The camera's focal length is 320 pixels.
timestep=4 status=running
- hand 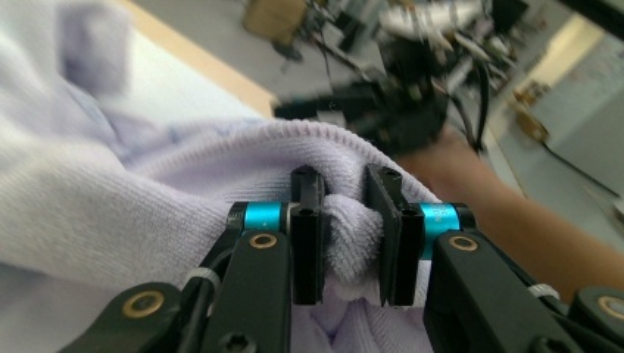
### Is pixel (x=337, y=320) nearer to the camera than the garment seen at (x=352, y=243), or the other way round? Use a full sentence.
Between the garment seen at (x=352, y=243) and pixel (x=337, y=320), the lens is nearest to the garment seen at (x=352, y=243).

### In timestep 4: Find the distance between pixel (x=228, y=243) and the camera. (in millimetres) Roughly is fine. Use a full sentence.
The distance from the camera to pixel (x=228, y=243) is 75 millimetres.

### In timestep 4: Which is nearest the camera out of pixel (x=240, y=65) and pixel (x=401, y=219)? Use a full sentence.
From the camera's viewpoint, the closer of pixel (x=240, y=65) and pixel (x=401, y=219) is pixel (x=401, y=219).

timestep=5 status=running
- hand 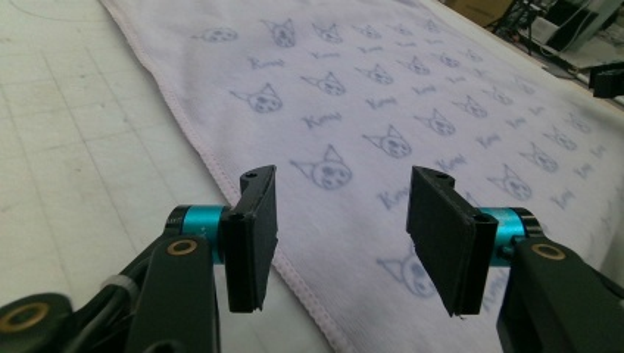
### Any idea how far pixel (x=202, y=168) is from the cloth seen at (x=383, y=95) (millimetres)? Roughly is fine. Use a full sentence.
distance from pixel (x=202, y=168) to the cloth seen at (x=383, y=95) is roughly 147 millimetres

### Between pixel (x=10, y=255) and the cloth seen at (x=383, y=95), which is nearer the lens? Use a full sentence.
Weighing the cloth seen at (x=383, y=95) against pixel (x=10, y=255) for camera distance, the nearer is pixel (x=10, y=255).

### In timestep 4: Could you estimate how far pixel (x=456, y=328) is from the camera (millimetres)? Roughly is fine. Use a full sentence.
Pixel (x=456, y=328) appears at a camera distance of 66 millimetres.

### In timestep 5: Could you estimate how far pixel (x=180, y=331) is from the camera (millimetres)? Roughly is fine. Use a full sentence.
The depth at pixel (x=180, y=331) is 47 millimetres.

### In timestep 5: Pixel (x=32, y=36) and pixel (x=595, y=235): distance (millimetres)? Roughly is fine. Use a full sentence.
The straight-line distance between pixel (x=32, y=36) and pixel (x=595, y=235) is 344 millimetres.

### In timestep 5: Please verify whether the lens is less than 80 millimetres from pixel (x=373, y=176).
No

